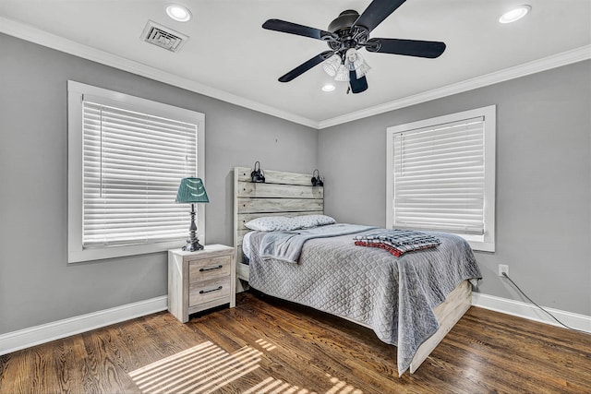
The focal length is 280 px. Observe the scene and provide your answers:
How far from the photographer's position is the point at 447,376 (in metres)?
1.78

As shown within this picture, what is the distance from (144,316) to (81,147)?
165 cm

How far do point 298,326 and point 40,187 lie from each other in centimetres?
241

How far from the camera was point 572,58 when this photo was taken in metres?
2.47

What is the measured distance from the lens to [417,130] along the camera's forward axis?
3461mm

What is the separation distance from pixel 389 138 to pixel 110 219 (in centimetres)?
329

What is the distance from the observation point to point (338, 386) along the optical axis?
170 cm

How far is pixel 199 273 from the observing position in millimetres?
2660

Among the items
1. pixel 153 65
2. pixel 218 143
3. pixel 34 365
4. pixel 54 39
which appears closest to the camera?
pixel 34 365

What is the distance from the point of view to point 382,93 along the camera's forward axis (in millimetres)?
3365

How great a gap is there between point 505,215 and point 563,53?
4.97 ft

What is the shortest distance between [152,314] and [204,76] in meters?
2.46

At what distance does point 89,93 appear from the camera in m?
2.42

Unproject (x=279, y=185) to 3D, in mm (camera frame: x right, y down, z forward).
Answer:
(-223, -166, 3865)

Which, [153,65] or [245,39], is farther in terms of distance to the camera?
[153,65]

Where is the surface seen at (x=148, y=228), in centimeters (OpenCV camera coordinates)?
(-145, 31, 276)

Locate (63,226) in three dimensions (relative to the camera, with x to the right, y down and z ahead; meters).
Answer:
(-1.91, 0.24, 2.30)

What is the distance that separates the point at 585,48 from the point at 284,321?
3.55 metres

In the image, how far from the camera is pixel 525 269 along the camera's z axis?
2711 mm

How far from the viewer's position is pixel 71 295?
7.68 feet

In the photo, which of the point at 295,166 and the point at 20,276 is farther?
the point at 295,166

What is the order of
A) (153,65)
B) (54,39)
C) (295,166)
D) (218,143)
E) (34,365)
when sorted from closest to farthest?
(34,365) < (54,39) < (153,65) < (218,143) < (295,166)
